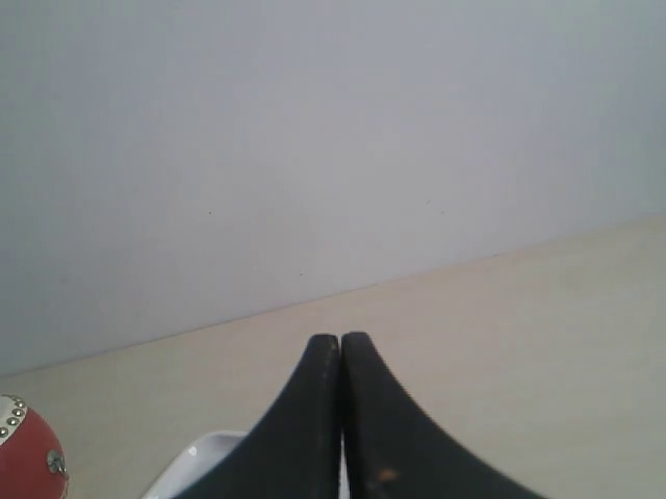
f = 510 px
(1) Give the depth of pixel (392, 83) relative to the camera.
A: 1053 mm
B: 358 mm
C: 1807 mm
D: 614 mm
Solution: D
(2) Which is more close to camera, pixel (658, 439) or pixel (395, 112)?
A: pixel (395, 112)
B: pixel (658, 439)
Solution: B
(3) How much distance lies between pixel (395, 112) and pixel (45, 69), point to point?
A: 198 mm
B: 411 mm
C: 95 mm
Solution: B
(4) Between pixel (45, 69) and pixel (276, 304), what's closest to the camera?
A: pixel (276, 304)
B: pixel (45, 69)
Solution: B
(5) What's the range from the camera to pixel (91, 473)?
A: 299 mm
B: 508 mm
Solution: B
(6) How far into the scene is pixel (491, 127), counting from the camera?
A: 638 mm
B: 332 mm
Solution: A
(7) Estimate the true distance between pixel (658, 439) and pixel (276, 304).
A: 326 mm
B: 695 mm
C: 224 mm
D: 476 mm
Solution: D
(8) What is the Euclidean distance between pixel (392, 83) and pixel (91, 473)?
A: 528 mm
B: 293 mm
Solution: A
